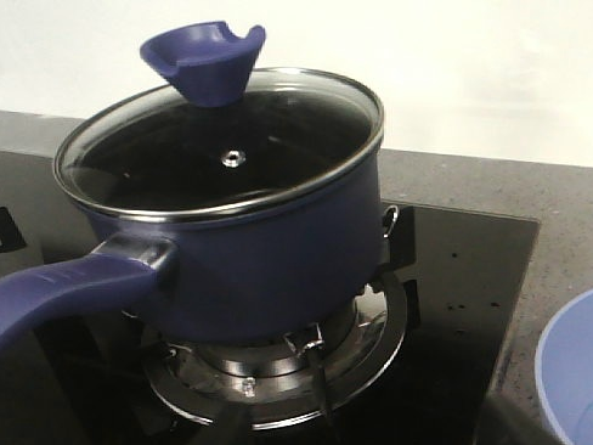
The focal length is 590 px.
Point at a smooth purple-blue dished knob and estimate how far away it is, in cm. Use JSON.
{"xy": [207, 61], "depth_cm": 27.2}
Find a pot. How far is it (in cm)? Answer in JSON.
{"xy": [231, 206], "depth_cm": 25.7}
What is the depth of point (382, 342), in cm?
38.1
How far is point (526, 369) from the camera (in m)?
0.37
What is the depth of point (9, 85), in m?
0.72
